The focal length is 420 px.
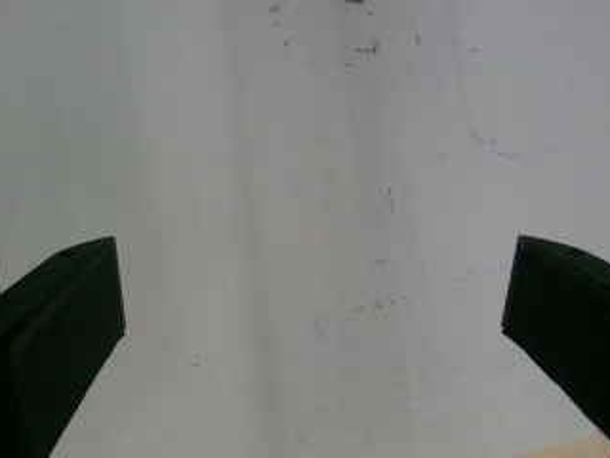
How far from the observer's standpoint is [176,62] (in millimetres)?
245

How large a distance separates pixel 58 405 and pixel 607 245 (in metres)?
0.342

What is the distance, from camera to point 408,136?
10.73 inches

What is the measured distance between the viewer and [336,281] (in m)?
0.261

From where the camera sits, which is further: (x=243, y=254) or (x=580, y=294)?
(x=243, y=254)

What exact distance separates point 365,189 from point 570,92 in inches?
6.45

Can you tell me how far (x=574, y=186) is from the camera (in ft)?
0.972

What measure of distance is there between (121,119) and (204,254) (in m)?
0.094

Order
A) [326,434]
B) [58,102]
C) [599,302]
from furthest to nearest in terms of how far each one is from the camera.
1. [326,434]
2. [58,102]
3. [599,302]

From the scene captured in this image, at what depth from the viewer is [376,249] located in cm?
26.7

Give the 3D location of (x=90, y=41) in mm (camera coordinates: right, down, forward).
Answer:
(-127, -111, 235)

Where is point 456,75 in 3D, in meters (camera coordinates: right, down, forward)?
(0.099, -0.102, 0.280)

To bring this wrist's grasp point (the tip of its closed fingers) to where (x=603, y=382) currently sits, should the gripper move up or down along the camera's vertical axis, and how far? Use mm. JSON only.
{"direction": "down", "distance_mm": 20}

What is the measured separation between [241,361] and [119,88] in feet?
0.586

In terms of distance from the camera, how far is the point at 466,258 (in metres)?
0.279

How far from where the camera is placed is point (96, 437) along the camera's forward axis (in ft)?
0.758

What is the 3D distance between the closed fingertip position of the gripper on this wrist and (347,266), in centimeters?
15.3

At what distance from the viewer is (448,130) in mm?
278

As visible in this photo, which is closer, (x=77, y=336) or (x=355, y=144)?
(x=77, y=336)

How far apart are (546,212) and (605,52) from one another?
12.2 cm

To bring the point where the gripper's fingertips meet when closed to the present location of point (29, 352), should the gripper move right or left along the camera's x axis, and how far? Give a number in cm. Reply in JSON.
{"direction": "left", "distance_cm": 4.2}

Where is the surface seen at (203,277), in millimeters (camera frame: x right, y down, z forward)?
(-61, 29, 245)

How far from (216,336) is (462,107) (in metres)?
0.216

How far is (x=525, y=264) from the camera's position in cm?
9.2

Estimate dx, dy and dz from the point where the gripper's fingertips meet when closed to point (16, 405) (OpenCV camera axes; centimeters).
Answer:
(-4.3, 1.9, -5.6)

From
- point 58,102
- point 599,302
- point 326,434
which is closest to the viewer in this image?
point 599,302

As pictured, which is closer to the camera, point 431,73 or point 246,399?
point 246,399
